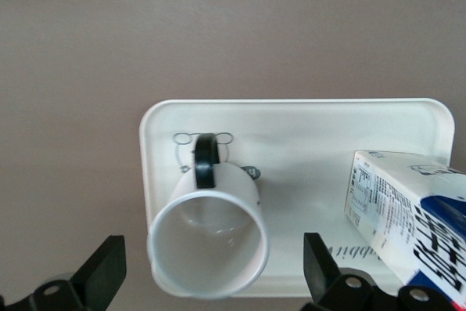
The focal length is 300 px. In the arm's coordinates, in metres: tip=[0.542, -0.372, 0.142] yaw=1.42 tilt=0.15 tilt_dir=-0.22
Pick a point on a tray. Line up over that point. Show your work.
Tray: at (296, 146)
Where the gripper would land: (222, 186)
Error right in the image ≈ 0.072 m
Error up in the image ≈ 0.005 m
Image right, in the arm's axes = (cos(yaw), sin(yaw)) = (cos(1.42), sin(1.42)) = (0.150, 0.989)
Image up, in the arm's axes = (-sin(yaw), cos(yaw)) = (-0.989, 0.150)
Move = error right · image right + error up · image up = 0.072 · (0.150, 0.989) + 0.005 · (-0.989, 0.150) = (0.006, 0.072) m
New position = tip + move = (0.542, -0.372) + (0.006, 0.072) = (0.548, -0.300) m
Distance to move = √(0.006² + 0.072²) = 0.072 m
Lined up before moving (within 0.02 m)? 0.072 ≥ 0.02, so no
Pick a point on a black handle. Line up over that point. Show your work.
Black handle: at (206, 146)
Where the gripper would land: (222, 186)
Error right in the image ≈ -0.013 m
Error up in the image ≈ 0.026 m
Image right, in the arm's axes = (cos(yaw), sin(yaw)) = (cos(1.42), sin(1.42)) = (0.150, 0.989)
Image up, in the arm's axes = (-sin(yaw), cos(yaw)) = (-0.989, 0.150)
Move = error right · image right + error up · image up = -0.013 · (0.150, 0.989) + 0.026 · (-0.989, 0.150) = (-0.028, -0.009) m
New position = tip + move = (0.542, -0.372) + (-0.028, -0.009) = (0.514, -0.381) m
Distance to move = √((-0.028)² + (-0.009)²) = 0.029 m
Lined up before moving (within 0.02 m)? 0.029 ≥ 0.02, so no
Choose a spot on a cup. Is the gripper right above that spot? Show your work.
Cup: at (209, 244)
Where the gripper would land: (222, 186)
Error right in the image ≈ -0.018 m
Error up in the image ≈ -0.087 m
Image right, in the arm's axes = (cos(yaw), sin(yaw)) = (cos(1.42), sin(1.42)) = (0.150, 0.989)
Image up, in the arm's axes = (-sin(yaw), cos(yaw)) = (-0.989, 0.150)
Move = error right · image right + error up · image up = -0.018 · (0.150, 0.989) + (-0.087) · (-0.989, 0.150) = (0.083, -0.031) m
New position = tip + move = (0.542, -0.372) + (0.083, -0.031) = (0.625, -0.403) m
Distance to move = √(0.083² + (-0.031)²) = 0.089 m
Lined up (within 0.02 m)? 0.089 ≥ 0.02, so no
